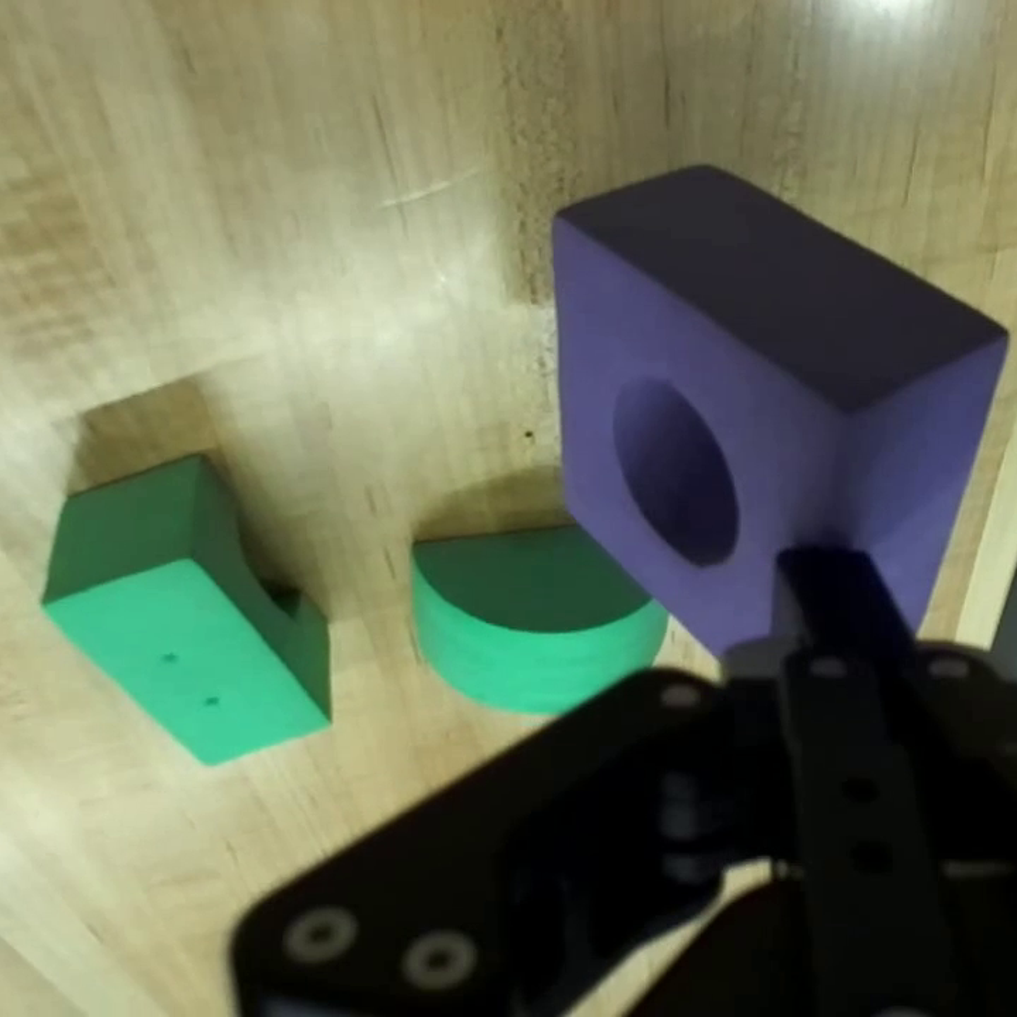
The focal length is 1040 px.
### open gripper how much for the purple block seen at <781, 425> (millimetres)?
Around 86 millimetres across.

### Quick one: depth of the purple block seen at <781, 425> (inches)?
Close to 6.2 inches.

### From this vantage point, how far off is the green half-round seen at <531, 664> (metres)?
It's 0.284 metres away.

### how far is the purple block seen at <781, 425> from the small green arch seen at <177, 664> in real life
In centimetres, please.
Just about 17.5 centimetres.

